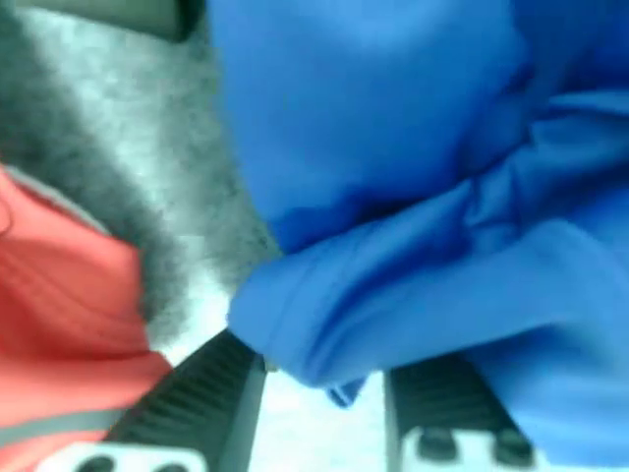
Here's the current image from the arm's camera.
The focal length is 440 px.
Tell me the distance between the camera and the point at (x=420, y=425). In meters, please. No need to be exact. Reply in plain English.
Estimated at 0.08 m.
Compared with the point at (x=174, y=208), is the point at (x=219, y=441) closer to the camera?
Yes
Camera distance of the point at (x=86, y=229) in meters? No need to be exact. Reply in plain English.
The depth is 0.09 m.
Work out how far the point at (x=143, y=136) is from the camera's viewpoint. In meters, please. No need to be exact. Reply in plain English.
Approximately 0.09 m.
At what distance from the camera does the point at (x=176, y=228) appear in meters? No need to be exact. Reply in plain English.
I'd estimate 0.11 m.
